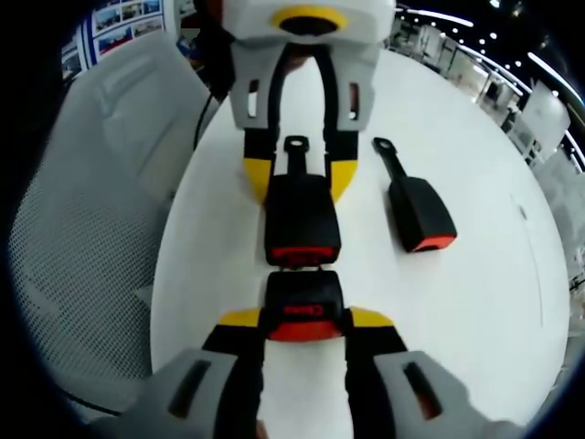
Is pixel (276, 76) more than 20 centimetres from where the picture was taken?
No.
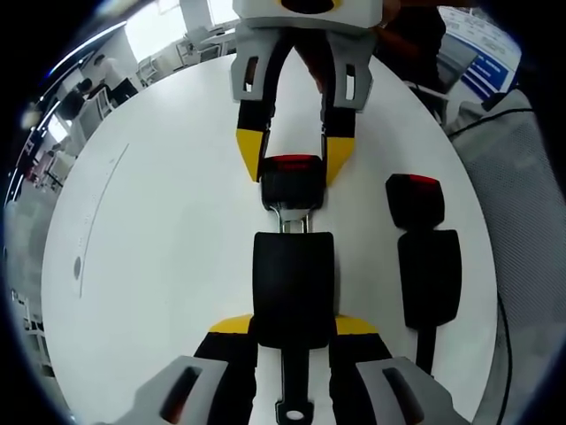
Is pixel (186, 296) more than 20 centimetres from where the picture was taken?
No.
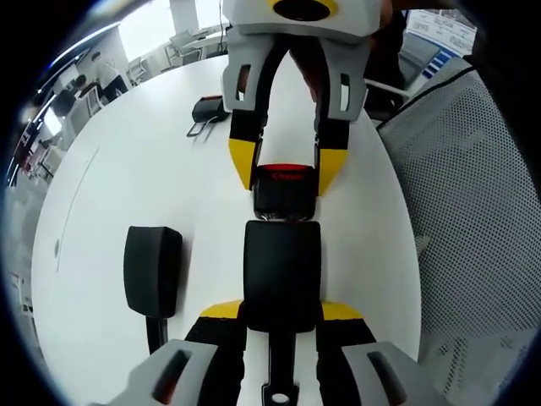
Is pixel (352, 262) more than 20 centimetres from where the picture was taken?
No.
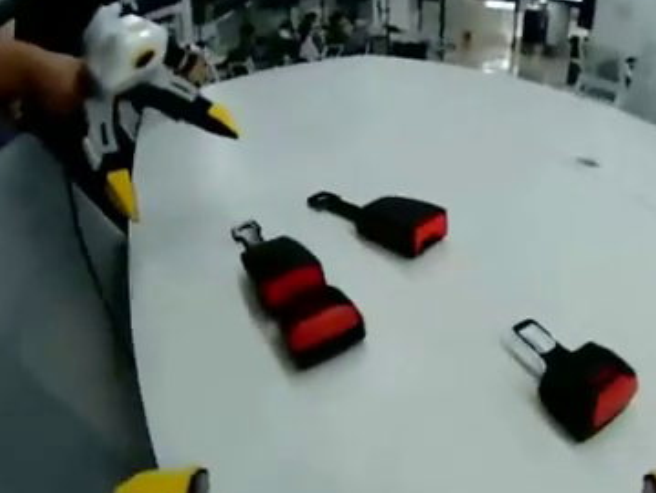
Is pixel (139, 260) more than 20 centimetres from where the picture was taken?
Yes.
